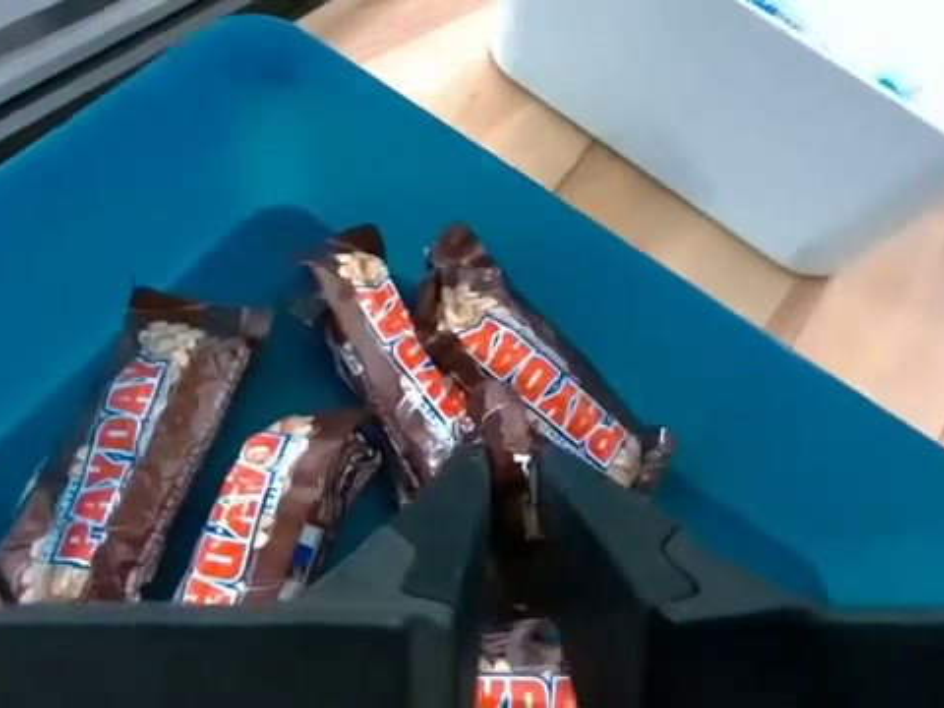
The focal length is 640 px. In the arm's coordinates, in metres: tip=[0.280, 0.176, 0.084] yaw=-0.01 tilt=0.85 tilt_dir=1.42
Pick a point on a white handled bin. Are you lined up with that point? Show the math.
White handled bin: at (785, 144)
Spot straight below the gripper: (445, 563)
Error right in the picture ≈ 0.106 m
Error up in the picture ≈ 0.129 m
Picture right, in the arm's axes = (cos(yaw), sin(yaw)) = (cos(-0.01), sin(-0.01)) = (1.000, -0.010)
Picture up, in the arm's axes = (-sin(yaw), cos(yaw)) = (0.010, 1.000)
Move = error right · picture right + error up · picture up = 0.106 · (1.000, -0.010) + 0.129 · (0.010, 1.000) = (0.107, 0.128) m
New position = tip + move = (0.280, 0.176) + (0.107, 0.128) = (0.387, 0.304) m
Length of the move = √(0.107² + 0.128²) = 0.167 m
Lined up (within 0.02 m)? 0.167 ≥ 0.02, so no
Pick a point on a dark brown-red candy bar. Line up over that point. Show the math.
Dark brown-red candy bar: at (77, 553)
Spot straight below the gripper: (445, 563)
Error right in the picture ≈ -0.092 m
Error up in the picture ≈ -0.005 m
Picture right, in the arm's axes = (cos(yaw), sin(yaw)) = (cos(-0.01), sin(-0.01)) = (1.000, -0.010)
Picture up, in the arm's axes = (-sin(yaw), cos(yaw)) = (0.010, 1.000)
Move = error right · picture right + error up · picture up = -0.092 · (1.000, -0.010) + (-0.005) · (0.010, 1.000) = (-0.092, -0.004) m
New position = tip + move = (0.280, 0.176) + (-0.092, -0.004) = (0.188, 0.172) m
Length of the move = √((-0.092)² + (-0.004)²) = 0.092 m
Already lined up (within 0.02 m)? 0.092 ≥ 0.02, so no
